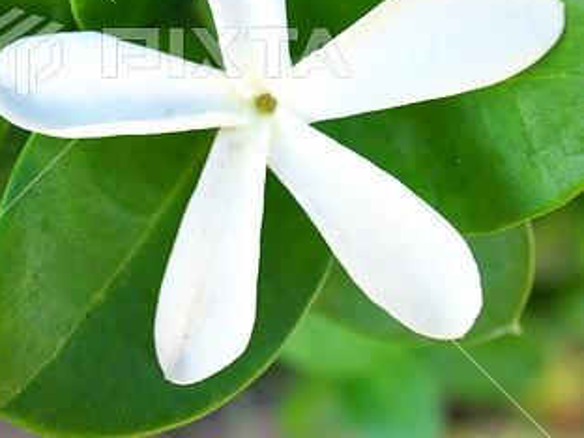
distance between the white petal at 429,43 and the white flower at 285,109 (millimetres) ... 15
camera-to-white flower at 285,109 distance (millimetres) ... 137
